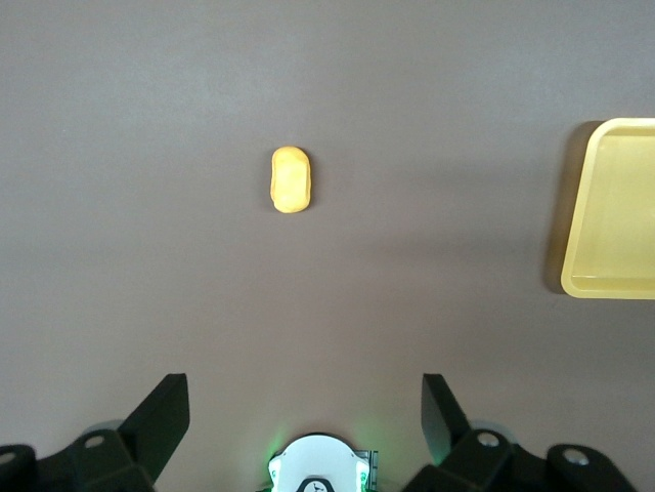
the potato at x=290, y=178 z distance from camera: 21.3 inches.
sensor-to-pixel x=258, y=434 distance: 28.4 inches.
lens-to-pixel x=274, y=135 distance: 22.5 inches.
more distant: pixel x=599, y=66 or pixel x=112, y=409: Pixel x=112, y=409.
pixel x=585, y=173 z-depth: 22.0 inches.
